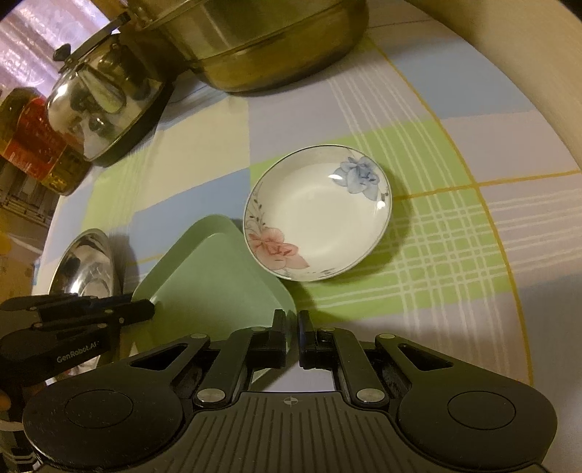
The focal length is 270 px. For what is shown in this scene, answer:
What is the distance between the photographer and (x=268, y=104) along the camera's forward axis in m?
0.27

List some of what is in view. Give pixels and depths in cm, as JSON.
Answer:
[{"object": "white flowered dish", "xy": [316, 215], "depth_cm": 19.5}]

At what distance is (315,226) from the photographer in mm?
192

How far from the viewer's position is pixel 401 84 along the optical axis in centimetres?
21.6

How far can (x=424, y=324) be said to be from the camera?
5.64 inches

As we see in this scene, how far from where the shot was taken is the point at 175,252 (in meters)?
0.20

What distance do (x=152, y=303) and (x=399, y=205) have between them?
8.27 inches

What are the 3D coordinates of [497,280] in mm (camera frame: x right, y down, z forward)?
(130, 18, 132)

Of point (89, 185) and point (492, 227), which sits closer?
point (492, 227)

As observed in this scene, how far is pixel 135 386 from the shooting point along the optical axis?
0.176ft

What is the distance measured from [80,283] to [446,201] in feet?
1.40

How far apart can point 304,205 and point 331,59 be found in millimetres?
194

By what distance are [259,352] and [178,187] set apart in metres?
0.25

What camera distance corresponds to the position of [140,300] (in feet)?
0.66

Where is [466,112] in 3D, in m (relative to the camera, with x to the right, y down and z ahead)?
(0.157, -0.122, 0.178)

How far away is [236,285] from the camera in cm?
18.1

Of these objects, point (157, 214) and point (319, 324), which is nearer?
point (319, 324)

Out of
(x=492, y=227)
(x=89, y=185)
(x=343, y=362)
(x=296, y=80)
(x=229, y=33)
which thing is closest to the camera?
(x=343, y=362)
